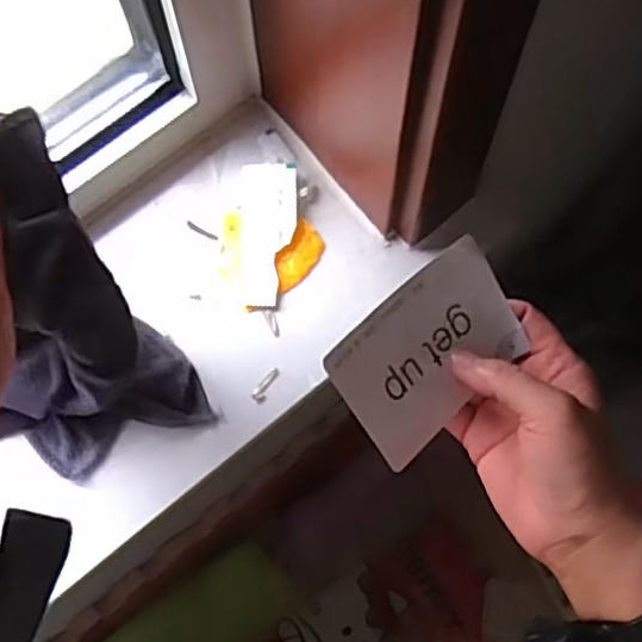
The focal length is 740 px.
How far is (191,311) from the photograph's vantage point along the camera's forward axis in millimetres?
492

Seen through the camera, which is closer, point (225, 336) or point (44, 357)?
point (44, 357)

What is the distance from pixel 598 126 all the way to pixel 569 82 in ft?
0.165

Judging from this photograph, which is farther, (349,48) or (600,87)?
(600,87)

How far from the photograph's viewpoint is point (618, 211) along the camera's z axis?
2.561 ft

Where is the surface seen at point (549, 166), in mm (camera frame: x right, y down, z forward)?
(239, -155, 810)

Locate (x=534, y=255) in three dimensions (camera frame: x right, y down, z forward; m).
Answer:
(0.238, -0.068, 0.846)

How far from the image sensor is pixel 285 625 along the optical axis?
1.290 meters

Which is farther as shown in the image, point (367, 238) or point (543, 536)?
point (367, 238)

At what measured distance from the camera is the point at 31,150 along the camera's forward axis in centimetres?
33.5

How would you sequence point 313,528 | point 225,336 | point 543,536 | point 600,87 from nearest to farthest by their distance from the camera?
1. point 543,536
2. point 225,336
3. point 600,87
4. point 313,528

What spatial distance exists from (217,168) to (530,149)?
41.2 centimetres

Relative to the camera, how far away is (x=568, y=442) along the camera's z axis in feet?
1.114

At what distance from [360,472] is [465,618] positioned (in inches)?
13.31

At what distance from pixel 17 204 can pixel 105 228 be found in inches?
7.07

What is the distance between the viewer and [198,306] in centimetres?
49.3

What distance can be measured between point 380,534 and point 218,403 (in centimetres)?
95.8

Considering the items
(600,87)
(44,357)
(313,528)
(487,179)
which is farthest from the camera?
(313,528)

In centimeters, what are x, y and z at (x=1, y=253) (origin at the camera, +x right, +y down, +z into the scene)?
(-13.2, -2.5, 32.8)

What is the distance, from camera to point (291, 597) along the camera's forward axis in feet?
4.275

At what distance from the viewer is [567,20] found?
2.456 ft

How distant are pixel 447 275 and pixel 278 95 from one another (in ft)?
0.680

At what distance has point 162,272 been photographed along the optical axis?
50.2 cm
